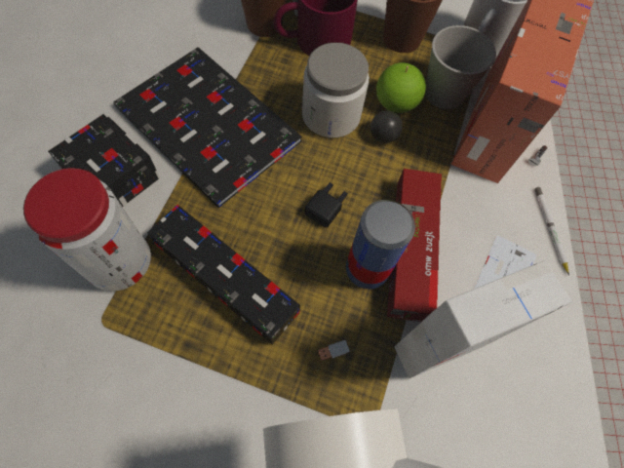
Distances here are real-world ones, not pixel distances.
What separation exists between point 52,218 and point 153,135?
24.2 centimetres

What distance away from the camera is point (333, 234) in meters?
0.593

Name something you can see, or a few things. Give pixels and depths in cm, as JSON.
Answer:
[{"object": "box", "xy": [523, 86], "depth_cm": 49.8}, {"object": "jar", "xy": [334, 89], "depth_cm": 56.3}, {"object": "mug", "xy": [319, 22], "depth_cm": 64.8}]

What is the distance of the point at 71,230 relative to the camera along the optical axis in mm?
413

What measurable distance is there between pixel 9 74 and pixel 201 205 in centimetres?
35.2

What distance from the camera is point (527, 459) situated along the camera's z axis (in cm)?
50.0

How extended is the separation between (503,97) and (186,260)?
392 millimetres

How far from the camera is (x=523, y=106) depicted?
51.2 centimetres

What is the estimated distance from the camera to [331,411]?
0.508 meters

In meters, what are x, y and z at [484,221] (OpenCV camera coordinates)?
(0.223, -0.016, 0.613)

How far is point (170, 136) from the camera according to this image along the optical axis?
62.8cm

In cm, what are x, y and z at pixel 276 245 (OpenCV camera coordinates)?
(-4.4, 1.4, 58.3)

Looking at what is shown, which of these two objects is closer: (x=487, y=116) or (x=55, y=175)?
(x=55, y=175)

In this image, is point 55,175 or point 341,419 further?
point 55,175

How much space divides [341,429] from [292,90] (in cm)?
52.1

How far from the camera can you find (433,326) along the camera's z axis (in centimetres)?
40.6

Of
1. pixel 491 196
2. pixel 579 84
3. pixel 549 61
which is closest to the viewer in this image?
pixel 549 61

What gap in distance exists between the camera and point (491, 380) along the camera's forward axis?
53.1cm
